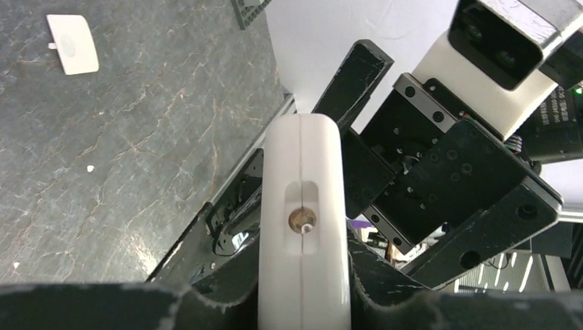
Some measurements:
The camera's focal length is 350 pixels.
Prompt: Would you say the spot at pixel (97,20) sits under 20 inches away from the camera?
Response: Yes.

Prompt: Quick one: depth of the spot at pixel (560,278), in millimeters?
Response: 3560 millimeters.

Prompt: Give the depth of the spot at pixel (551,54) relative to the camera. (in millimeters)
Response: 132 millimeters.

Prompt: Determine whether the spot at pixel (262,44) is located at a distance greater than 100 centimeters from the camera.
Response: No.

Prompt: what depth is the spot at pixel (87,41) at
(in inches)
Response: 13.0 inches.

